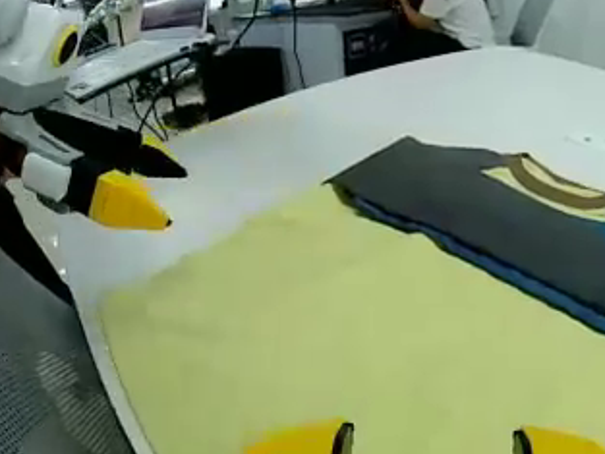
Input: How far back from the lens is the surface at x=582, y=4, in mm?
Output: 1839 millimeters
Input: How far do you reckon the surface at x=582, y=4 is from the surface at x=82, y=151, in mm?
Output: 2773 millimeters
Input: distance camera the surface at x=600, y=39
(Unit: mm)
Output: 1882 millimeters
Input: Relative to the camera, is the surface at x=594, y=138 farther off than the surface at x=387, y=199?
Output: yes
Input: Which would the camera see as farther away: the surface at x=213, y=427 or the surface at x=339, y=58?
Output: the surface at x=339, y=58
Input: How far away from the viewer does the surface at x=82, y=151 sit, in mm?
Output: 279 millimeters
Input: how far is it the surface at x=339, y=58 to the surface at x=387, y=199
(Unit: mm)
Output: 1990 millimeters
